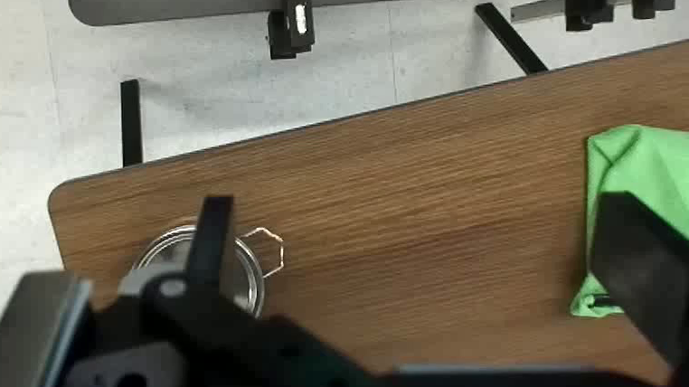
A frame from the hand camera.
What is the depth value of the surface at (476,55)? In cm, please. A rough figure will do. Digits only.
125

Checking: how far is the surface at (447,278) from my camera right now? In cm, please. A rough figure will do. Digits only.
55

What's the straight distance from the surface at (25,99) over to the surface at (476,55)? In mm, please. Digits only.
824

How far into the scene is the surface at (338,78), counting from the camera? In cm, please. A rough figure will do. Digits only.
122

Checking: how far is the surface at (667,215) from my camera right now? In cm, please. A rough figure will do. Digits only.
57

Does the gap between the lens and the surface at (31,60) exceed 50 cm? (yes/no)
Yes.

